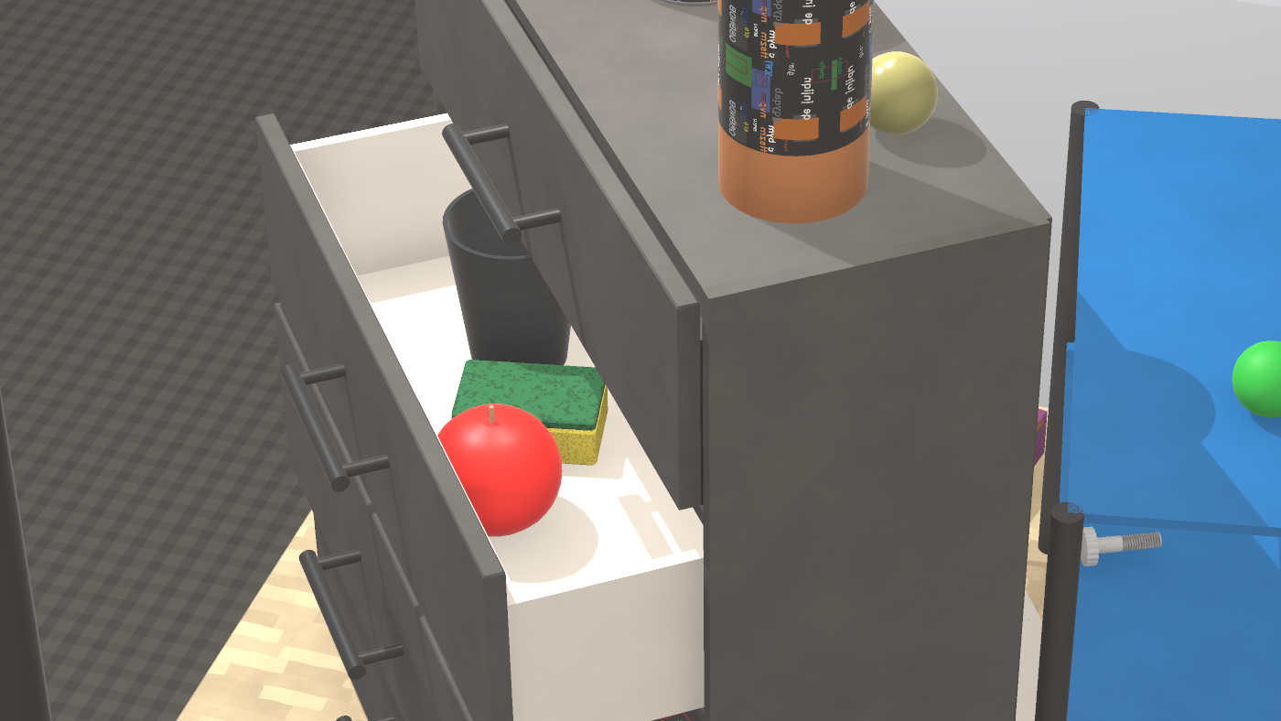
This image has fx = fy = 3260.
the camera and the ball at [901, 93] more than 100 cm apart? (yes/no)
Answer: yes
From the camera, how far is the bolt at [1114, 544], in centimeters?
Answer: 199 cm
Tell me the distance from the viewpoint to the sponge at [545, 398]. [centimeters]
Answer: 191 cm
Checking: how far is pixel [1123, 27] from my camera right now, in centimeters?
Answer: 238 cm
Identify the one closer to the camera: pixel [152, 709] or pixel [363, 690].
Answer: pixel [363, 690]
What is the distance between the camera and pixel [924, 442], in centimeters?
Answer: 167 cm
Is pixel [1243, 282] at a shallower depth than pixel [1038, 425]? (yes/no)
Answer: yes
